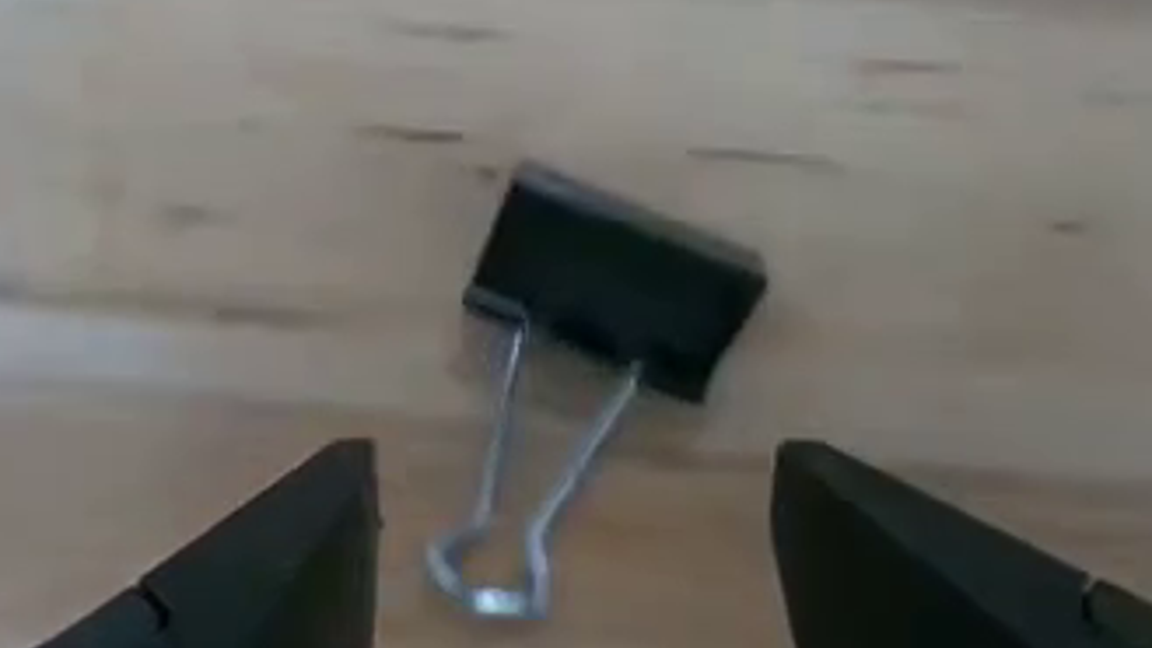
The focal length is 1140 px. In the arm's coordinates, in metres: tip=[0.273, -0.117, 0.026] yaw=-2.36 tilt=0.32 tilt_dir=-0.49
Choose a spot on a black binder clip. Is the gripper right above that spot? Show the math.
Black binder clip: at (611, 285)
Where the gripper would land: (592, 418)
Offset right in the picture ≈ 0.002 m
Offset up in the picture ≈ 0.018 m
Picture right, in the arm's axes = (cos(yaw), sin(yaw)) = (cos(-2.36), sin(-2.36)) = (-0.710, -0.704)
Picture up, in the arm's axes = (-sin(yaw), cos(yaw)) = (0.704, -0.710)
Move = offset right × picture right + offset up × picture up = 0.002 × (-0.710, -0.704) + 0.018 × (0.704, -0.710) = (0.011, -0.014) m
Goal = tip + move = (0.273, -0.117) + (0.011, -0.014) = (0.284, -0.131) m
Distance to move = √(0.011² + (-0.014)²) = 0.018 m
Lined up (within 0.02 m)? 0.018 < 0.02, so yes
